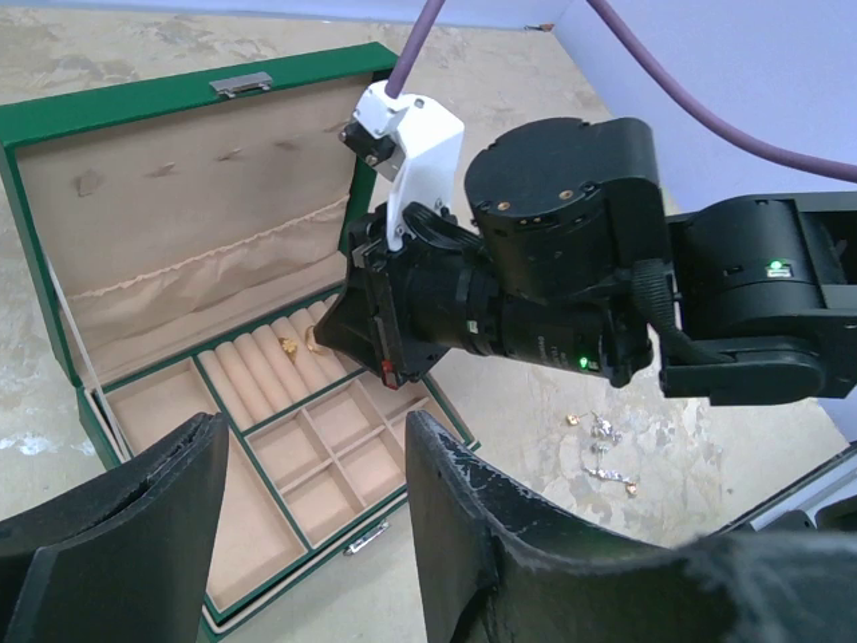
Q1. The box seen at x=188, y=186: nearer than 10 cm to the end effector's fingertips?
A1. No.

